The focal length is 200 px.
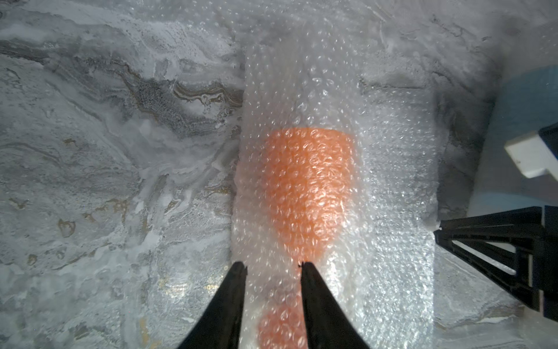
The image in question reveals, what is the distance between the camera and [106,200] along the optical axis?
188mm

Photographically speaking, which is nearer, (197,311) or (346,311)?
(197,311)

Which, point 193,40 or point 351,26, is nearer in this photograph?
point 193,40

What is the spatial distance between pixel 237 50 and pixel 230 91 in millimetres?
47

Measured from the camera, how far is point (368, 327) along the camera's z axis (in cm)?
23.0

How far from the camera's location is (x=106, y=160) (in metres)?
0.192

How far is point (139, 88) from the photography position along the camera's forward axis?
20.3 centimetres

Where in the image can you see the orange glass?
(304, 187)

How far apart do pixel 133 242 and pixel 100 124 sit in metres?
0.113

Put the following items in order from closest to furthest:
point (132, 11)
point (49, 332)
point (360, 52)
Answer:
point (49, 332) → point (132, 11) → point (360, 52)

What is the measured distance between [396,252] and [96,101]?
373 mm

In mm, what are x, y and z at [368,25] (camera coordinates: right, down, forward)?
(128, -184, 269)

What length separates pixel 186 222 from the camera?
200 mm

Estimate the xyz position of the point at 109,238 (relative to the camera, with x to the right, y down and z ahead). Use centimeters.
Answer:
(-15.8, 6.3, 18.6)

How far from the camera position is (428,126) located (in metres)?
0.276

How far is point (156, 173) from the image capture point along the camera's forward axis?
0.199 meters

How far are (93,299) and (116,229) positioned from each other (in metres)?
0.062

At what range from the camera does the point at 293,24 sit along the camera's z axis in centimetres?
24.5
